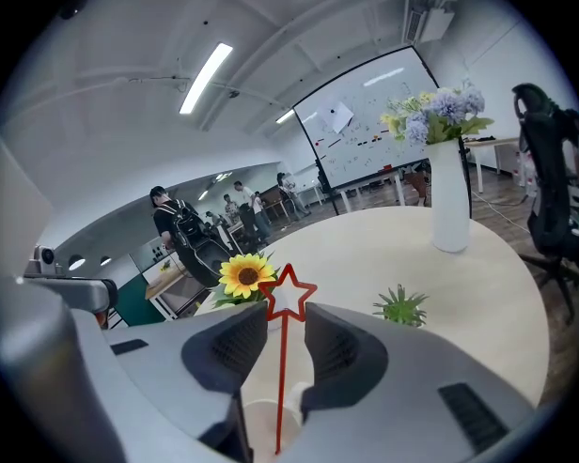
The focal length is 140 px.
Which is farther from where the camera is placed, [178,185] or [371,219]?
[178,185]

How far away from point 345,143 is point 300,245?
98.7 centimetres

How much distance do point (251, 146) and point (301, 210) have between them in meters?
2.436

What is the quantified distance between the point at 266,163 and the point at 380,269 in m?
4.507

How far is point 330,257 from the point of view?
0.445 metres

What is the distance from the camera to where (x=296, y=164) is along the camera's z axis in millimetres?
4519

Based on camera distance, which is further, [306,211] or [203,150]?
[306,211]

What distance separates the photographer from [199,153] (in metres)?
2.638

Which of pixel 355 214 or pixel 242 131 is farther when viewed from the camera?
pixel 242 131

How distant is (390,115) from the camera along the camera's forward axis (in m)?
0.243

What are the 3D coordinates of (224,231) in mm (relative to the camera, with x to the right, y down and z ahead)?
(-1373, -1, 2828)

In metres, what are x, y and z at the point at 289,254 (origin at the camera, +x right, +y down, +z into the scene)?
(-0.002, 0.098, 0.609)

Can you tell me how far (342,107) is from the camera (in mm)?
889

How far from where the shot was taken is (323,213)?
3550 millimetres

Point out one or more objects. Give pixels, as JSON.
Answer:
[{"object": "red star stick", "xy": [288, 293]}]

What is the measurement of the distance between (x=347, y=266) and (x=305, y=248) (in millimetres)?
235

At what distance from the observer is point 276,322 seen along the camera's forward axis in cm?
26.6

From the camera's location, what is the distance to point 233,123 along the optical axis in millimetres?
3130
